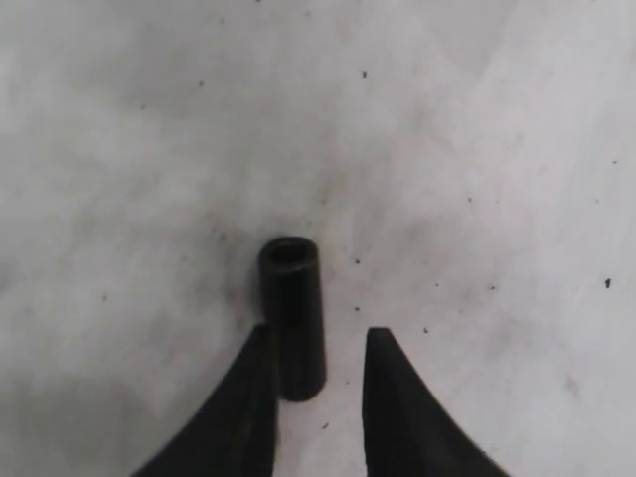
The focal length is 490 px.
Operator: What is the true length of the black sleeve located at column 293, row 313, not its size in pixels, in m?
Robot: Along its longest axis, the black sleeve located at column 293, row 313 measures 0.052 meters.
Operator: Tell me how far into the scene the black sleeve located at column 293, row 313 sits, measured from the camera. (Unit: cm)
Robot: The black sleeve located at column 293, row 313 appears at a camera distance of 14.1 centimeters.
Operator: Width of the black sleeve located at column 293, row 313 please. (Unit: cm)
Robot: The true width of the black sleeve located at column 293, row 313 is 1.8 centimeters.
